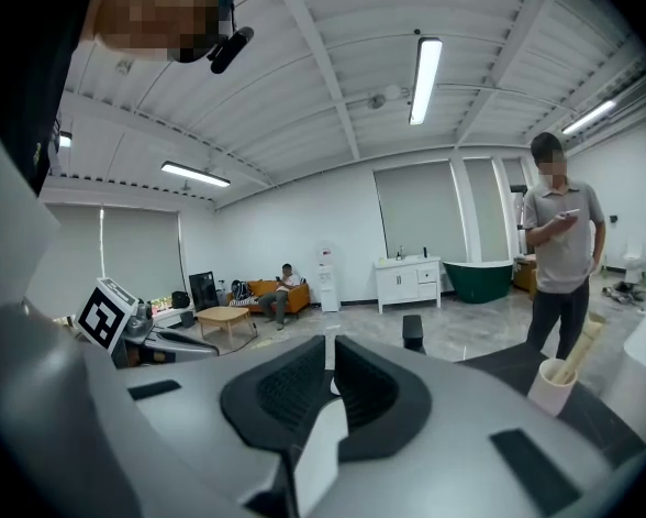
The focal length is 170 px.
When the spot at pixel (442,256) and the spot at pixel (186,272) are compared by camera distance, the farther is the spot at pixel (186,272).
From where the picture was taken, the spot at pixel (354,315) is about 2.65 meters away.
Looking through the camera, the spot at pixel (383,173) is about 2.85 meters away.
